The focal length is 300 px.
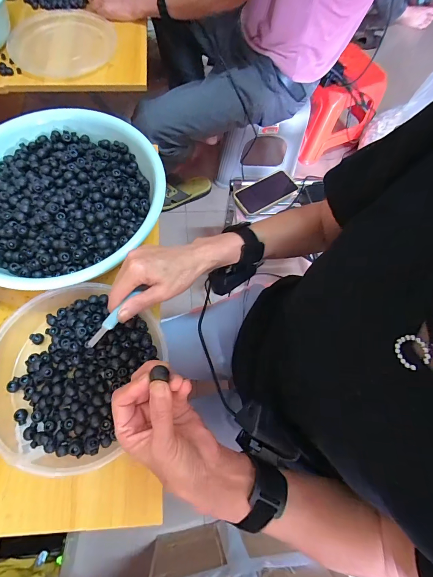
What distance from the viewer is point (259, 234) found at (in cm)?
37.6

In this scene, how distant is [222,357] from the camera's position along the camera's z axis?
52.5cm

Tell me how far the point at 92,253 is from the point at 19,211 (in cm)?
12.2

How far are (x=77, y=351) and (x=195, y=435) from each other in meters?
0.210

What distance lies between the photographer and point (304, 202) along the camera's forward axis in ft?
2.553

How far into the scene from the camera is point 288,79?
30.60 inches

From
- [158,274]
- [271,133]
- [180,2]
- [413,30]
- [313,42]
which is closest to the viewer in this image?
[158,274]

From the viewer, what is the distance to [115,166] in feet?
1.500

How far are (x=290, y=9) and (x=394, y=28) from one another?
1.423 metres

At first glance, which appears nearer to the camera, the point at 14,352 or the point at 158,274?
the point at 158,274

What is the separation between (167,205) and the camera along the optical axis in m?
1.080

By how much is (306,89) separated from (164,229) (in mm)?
594

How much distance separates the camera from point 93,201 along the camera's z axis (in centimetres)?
41.3

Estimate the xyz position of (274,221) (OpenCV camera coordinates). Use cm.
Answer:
(7.3, -8.7, 38.9)

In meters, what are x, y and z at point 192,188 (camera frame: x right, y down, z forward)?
(-0.097, -0.381, 1.107)

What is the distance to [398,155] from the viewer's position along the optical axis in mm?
295

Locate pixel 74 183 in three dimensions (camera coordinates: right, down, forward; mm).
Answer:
(-212, -155, 419)

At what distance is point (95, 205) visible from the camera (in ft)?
1.348

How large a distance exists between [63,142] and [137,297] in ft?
1.062

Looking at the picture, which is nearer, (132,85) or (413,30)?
(132,85)

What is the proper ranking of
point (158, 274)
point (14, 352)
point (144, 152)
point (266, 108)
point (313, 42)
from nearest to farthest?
point (158, 274), point (14, 352), point (144, 152), point (313, 42), point (266, 108)

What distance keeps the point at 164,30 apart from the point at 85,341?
2.831 ft

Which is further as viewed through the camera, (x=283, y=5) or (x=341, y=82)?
(x=341, y=82)
